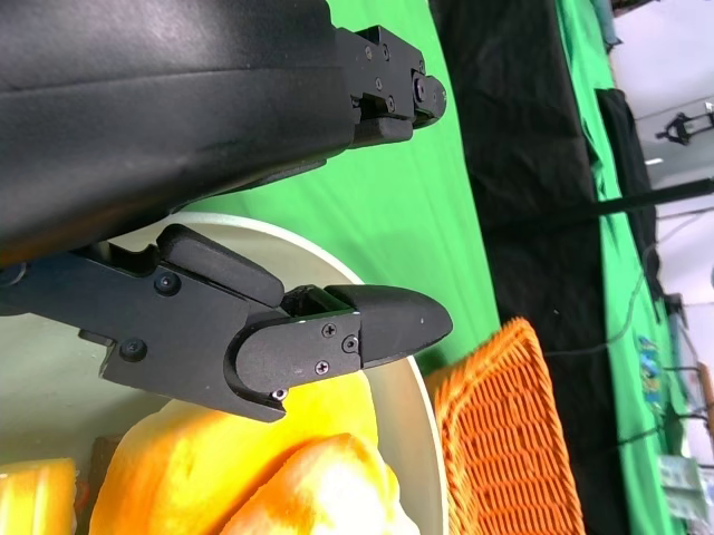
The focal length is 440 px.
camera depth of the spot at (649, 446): 73.1 centimeters
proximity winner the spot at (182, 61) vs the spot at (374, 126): The spot at (182, 61)
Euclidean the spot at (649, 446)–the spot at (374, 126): 83.9 centimeters
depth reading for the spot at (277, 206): 27.1 centimeters
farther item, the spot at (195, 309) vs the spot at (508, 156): The spot at (508, 156)
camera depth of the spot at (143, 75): 6.9 centimeters
